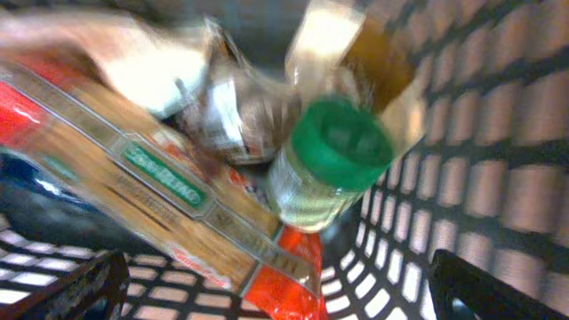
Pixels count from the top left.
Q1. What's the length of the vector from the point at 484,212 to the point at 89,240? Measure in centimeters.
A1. 33.9

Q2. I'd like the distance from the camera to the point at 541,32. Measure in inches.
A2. 4.6

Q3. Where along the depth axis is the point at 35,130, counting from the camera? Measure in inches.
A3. 7.6

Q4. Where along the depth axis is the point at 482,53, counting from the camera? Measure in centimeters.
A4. 14.5

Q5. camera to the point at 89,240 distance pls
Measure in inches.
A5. 11.6

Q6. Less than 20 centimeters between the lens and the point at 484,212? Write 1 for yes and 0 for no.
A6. 1

